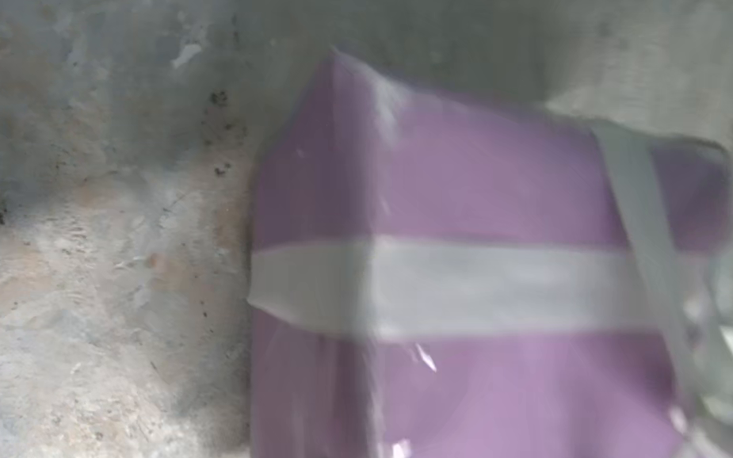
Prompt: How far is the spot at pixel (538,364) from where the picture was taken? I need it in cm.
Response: approximately 15.1 cm

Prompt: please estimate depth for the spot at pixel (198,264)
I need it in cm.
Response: approximately 19.0 cm

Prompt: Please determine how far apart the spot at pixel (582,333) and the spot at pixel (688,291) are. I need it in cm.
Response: approximately 3.7 cm

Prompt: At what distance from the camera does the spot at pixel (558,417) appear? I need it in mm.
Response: approximately 154 mm

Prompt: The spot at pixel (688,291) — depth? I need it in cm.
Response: approximately 17.3 cm

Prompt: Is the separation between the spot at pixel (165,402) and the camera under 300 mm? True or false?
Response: true

